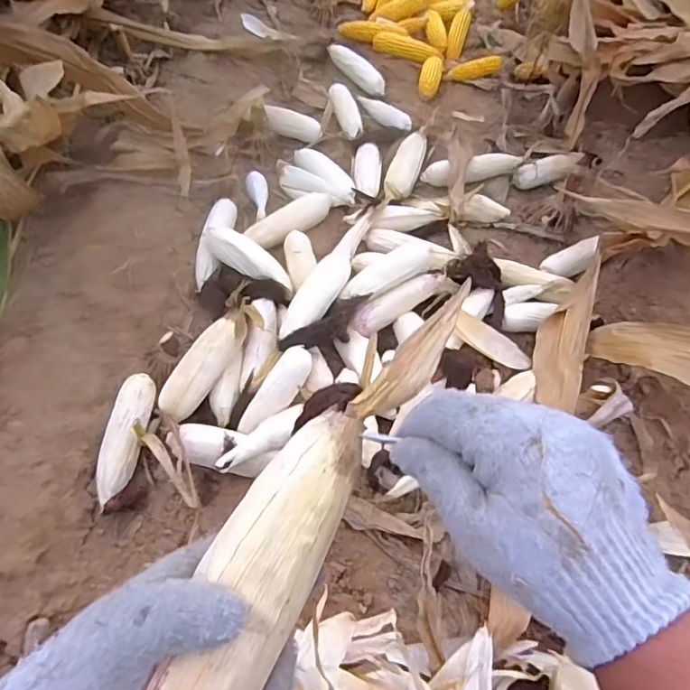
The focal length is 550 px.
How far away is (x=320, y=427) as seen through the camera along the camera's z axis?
1.011 feet

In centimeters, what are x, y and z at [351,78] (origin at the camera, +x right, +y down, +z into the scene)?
(1.7, -66.7, 137.8)

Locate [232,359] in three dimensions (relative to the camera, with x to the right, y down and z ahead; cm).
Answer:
(-18.4, 2.4, 90.1)

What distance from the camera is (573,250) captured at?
108.6 cm

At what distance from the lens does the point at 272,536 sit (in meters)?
0.28

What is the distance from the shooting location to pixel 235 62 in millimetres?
1378

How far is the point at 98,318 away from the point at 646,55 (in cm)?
118.1

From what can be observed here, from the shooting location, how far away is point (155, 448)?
2.520 feet

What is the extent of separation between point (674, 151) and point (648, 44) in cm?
26.0

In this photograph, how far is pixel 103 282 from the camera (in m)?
0.96

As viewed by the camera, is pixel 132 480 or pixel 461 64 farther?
pixel 461 64

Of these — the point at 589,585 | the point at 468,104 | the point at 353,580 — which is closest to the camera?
the point at 589,585

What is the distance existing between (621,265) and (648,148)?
14.82 inches

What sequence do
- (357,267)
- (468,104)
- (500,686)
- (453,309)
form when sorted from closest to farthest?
1. (453,309)
2. (500,686)
3. (357,267)
4. (468,104)

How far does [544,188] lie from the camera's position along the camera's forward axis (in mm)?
1255

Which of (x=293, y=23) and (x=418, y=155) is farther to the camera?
(x=293, y=23)

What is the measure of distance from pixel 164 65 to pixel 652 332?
1263mm

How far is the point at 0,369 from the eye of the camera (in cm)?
87.7

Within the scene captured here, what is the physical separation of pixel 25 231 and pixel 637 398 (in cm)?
117.4

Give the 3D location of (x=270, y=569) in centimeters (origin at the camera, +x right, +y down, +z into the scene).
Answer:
(-3.6, 11.0, 27.0)

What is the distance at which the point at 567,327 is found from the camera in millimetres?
948

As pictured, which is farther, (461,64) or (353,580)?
(461,64)

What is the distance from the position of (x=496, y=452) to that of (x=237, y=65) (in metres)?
1.38
